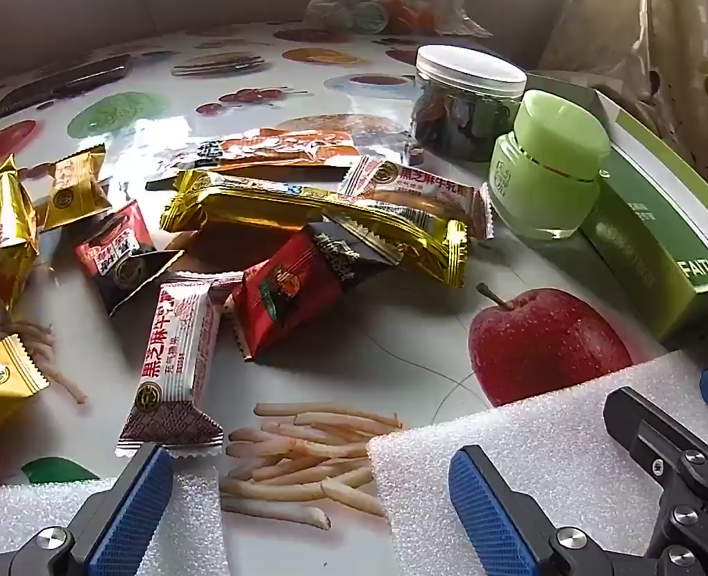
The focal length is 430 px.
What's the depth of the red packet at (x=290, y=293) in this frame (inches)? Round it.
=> That's 6 inches.
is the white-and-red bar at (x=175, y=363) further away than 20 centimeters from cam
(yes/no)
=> no
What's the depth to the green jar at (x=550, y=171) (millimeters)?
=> Somewhere near 182 millimeters.
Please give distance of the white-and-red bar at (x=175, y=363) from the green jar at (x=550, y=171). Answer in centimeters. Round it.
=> Roughly 18 centimeters in a straight line.
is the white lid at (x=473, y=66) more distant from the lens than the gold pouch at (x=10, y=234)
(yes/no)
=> yes
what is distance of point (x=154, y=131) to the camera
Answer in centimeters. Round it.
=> 26 centimeters or so.
